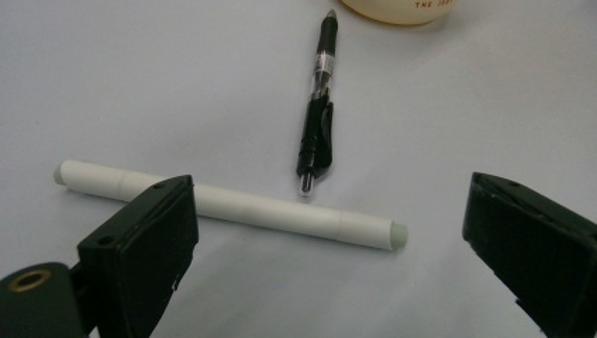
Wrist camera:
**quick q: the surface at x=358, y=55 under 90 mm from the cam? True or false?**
false

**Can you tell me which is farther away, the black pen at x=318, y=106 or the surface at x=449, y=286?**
The black pen at x=318, y=106 is farther.

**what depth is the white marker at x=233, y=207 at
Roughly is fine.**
Estimated at 126 mm.

